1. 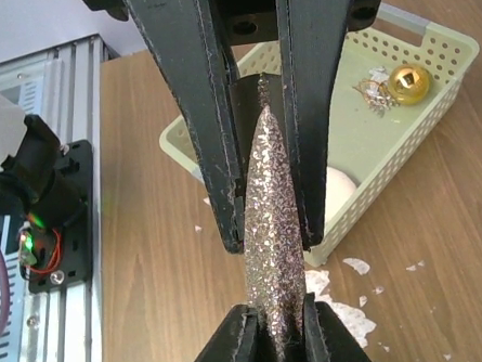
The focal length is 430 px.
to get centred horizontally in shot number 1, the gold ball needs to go left.
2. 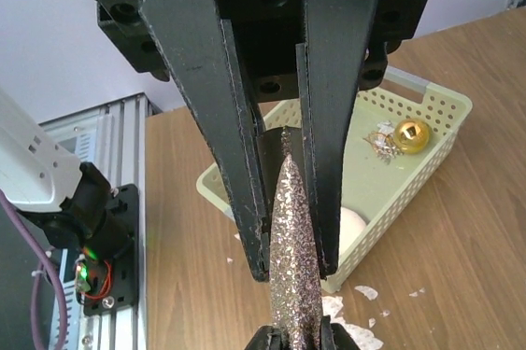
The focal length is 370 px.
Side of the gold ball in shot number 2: right.
